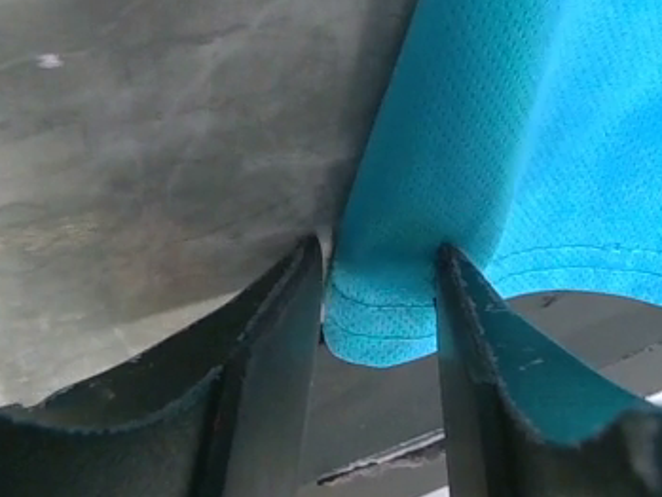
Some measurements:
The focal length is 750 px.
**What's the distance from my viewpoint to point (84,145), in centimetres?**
About 11.1 centimetres from the camera.

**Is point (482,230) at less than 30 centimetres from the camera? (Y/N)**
Y.

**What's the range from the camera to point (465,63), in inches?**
That's 4.6 inches.

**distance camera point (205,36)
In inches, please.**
Its depth is about 4.1 inches.

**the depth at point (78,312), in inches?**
5.5 inches from the camera.

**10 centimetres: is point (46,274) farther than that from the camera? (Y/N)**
Y.

